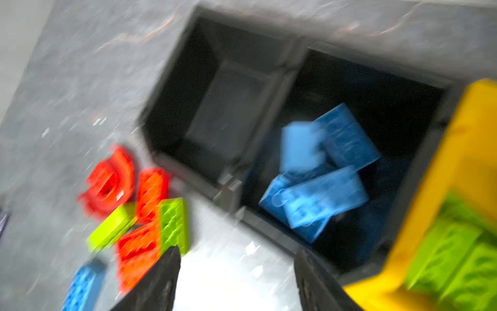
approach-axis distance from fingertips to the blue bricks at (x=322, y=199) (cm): 6.3
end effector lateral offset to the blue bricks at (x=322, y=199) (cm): right 7.9
